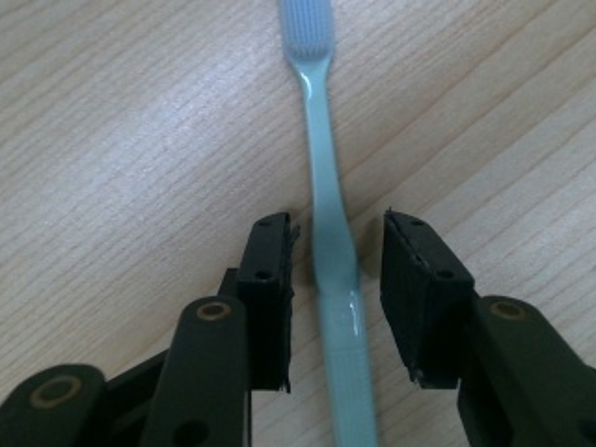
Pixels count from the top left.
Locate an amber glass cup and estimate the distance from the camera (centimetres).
not found
Any pale green toothbrush in view?
yes
Need depth of the point at <179, 259> from the camera. I need it in centimetres.
11.3
